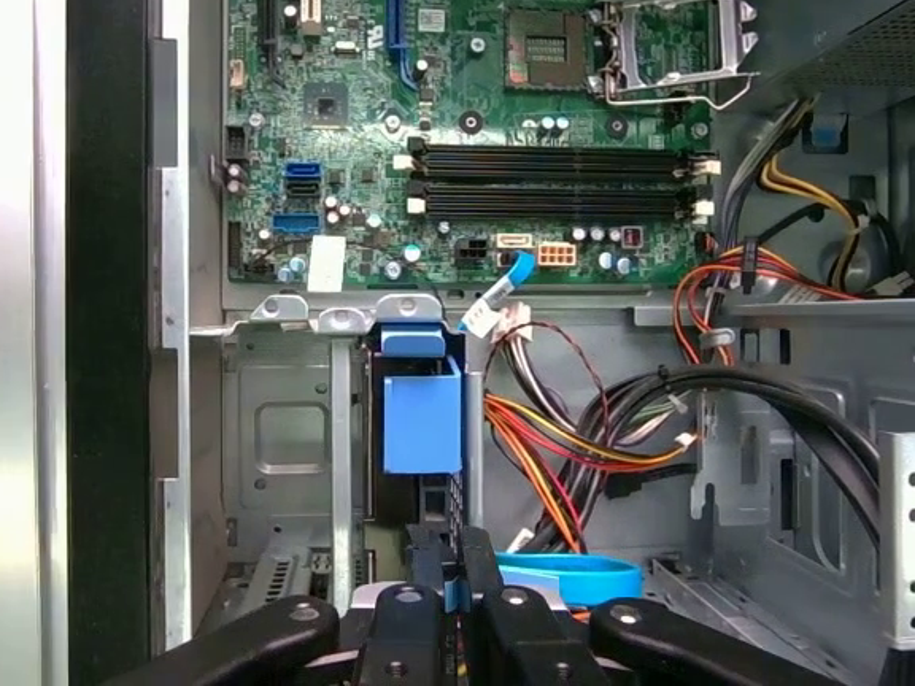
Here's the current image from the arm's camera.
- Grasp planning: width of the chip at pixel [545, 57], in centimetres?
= 4.0
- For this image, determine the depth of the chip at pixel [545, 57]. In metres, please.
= 0.315
